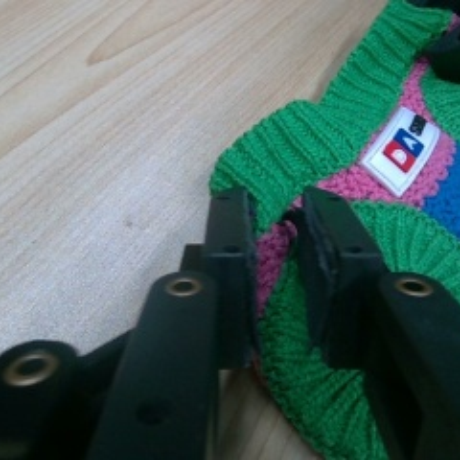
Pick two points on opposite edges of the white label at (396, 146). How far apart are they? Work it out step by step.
Physical size ~ 1.6 cm
Edge pixels: (381, 135), (422, 166)
Size in the image = sqrt((422 - 381)**2 + (166 - 135)**2) = 51 px
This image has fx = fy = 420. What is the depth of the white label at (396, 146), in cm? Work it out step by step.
Distance = focal length * physical size / size in the image = 420 * 1.6 / 51 = 13.2 cm
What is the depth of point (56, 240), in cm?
10.8
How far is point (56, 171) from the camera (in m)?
0.12
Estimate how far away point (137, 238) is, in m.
0.11
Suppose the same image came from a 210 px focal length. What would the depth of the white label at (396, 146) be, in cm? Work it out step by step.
Distance = focal length * physical size / size in the image = 210 * 1.6 / 51 = 6.6 cm
